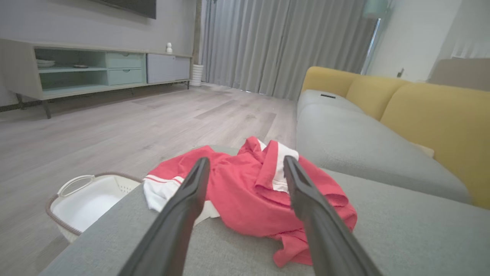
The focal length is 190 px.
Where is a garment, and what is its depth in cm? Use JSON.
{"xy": [247, 194], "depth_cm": 24.9}
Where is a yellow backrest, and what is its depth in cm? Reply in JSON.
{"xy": [436, 114], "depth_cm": 93.1}
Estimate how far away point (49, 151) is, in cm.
98.2
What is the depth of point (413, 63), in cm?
174.7
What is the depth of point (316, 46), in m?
3.298
